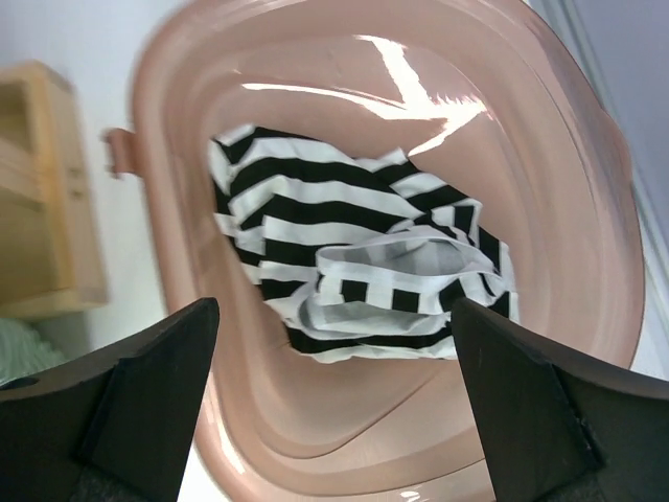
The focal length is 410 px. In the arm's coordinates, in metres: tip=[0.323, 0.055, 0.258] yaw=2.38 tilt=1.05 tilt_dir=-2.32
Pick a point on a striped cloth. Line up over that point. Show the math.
Striped cloth: at (361, 250)
Spot straight below the gripper: (343, 319)
Offset right in the picture ≈ 0.014 m
Offset up in the picture ≈ 0.052 m
Picture right, in the arm's axes = (cos(yaw), sin(yaw)) = (cos(2.38), sin(2.38)) = (-0.724, 0.690)
Picture up, in the arm's axes = (-sin(yaw), cos(yaw)) = (-0.690, -0.724)
Move = offset right * picture right + offset up * picture up = 0.014 * (-0.724, 0.690) + 0.052 * (-0.690, -0.724) = (-0.046, -0.028) m
New position = tip + move = (0.323, 0.055) + (-0.046, -0.028) = (0.277, 0.027) m
Distance to move = sqrt((-0.046)^2 + (-0.028)^2) = 0.054 m
Lined up before the move (within 0.02 m)? 0.054 >= 0.02, so no
